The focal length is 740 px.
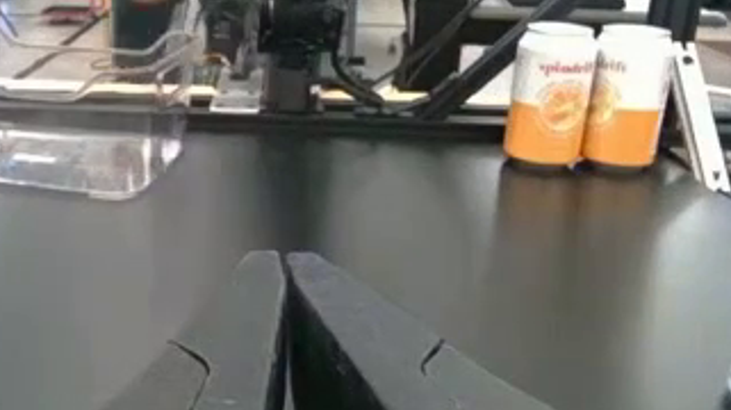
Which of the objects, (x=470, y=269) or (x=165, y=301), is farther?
(x=470, y=269)

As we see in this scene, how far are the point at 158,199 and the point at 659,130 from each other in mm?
465

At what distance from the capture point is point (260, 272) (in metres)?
0.10

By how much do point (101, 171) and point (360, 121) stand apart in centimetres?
27.4

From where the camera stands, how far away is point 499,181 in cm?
65.8

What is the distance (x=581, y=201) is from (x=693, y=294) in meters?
0.14

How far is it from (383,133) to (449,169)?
112 millimetres

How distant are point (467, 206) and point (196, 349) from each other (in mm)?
541

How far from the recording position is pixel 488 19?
1183 mm

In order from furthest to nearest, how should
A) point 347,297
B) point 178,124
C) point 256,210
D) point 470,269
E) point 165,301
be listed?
point 178,124, point 256,210, point 470,269, point 165,301, point 347,297

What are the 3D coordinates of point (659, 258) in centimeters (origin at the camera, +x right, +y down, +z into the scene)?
(19.2, 3.4, 54.0)

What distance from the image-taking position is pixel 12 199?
549 millimetres

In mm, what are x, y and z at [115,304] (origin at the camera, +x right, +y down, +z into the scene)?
(-150, 60, 427)

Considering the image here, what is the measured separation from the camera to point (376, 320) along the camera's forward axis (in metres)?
0.08

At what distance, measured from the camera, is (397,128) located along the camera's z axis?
0.77 metres

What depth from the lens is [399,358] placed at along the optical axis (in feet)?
0.24

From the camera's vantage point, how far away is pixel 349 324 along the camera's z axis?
0.08 metres

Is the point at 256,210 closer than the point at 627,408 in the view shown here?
No

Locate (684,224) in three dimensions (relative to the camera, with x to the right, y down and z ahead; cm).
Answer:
(23.0, 1.2, 59.7)

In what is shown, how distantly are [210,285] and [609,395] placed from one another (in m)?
0.23

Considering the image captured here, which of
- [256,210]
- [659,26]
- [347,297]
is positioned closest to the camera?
[347,297]

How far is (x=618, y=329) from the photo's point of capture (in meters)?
0.45

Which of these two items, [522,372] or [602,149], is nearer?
[522,372]
